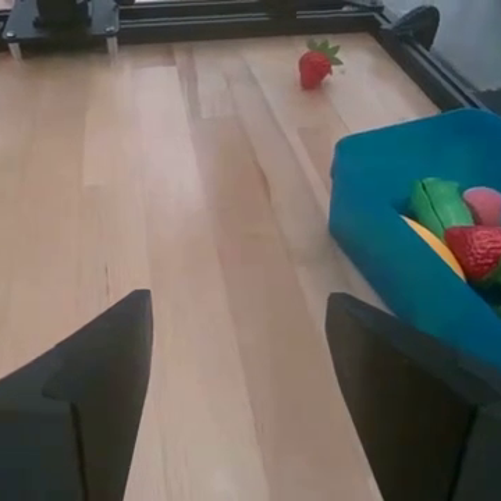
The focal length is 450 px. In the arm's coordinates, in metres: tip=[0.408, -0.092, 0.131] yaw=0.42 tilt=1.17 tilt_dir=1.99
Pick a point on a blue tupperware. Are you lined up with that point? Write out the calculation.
Blue tupperware: pixel (464, 146)
Where the gripper would land if lowered vertically: below the image
Gap right in the image ≈ 0.182 m
Gap up in the image ≈ 0.217 m
Image right, in the arm's axes = (cos(yaw), sin(yaw)) = (cos(0.42), sin(0.42)) = (0.913, 0.408)
Image up, in the arm's axes = (-sin(yaw), cos(yaw)) = (-0.408, 0.913)
Move = gap right × image right + gap up × image up = 0.182 × (0.913, 0.408) + 0.217 × (-0.408, 0.913) = (0.078, 0.272) m
Target = tip + move = (0.408, -0.092) + (0.078, 0.272) = (0.486, 0.180) m
Distance to move = √(0.078² + 0.272²) = 0.283 m
Lined up (within 0.02 m)? 0.283 ≥ 0.02, so no
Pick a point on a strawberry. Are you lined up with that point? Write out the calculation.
Strawberry: pixel (479, 244)
Where the gripper would land if lowered vertically: below the image
Gap right in the image ≈ 0.150 m
Gap up in the image ≈ 0.118 m
Image right, in the arm's axes = (cos(yaw), sin(yaw)) = (cos(0.42), sin(0.42)) = (0.913, 0.408)
Image up, in the arm's axes = (-sin(yaw), cos(yaw)) = (-0.408, 0.913)
Move = gap right × image right + gap up × image up = 0.150 × (0.913, 0.408) + 0.118 × (-0.408, 0.913) = (0.089, 0.169) m
Target = tip + move = (0.408, -0.092) + (0.089, 0.169) = (0.497, 0.077) m
Distance to move = √(0.089² + 0.169²) = 0.191 m
Lined up (within 0.02 m)? 0.191 ≥ 0.02, so no
